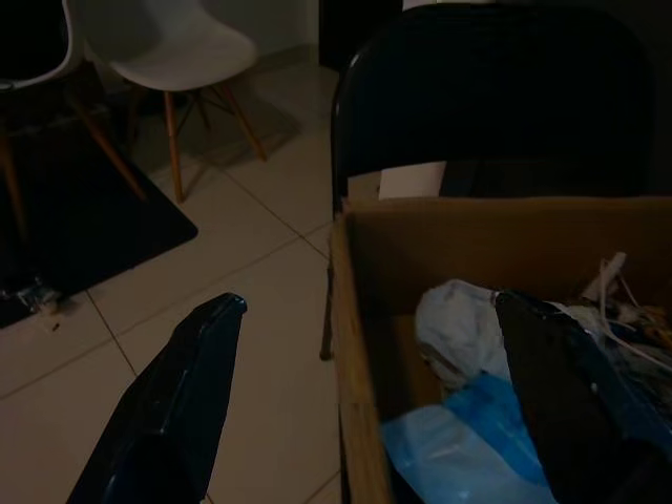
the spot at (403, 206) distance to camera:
44.3 centimetres.
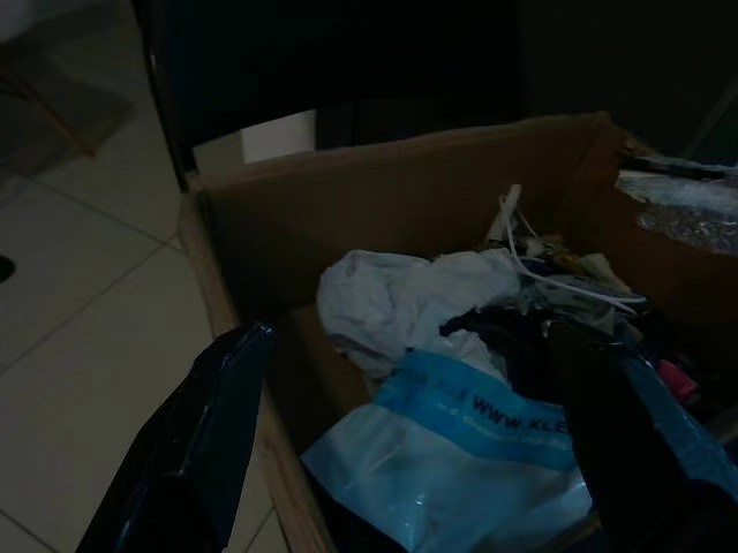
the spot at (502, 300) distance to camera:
41.9 centimetres.
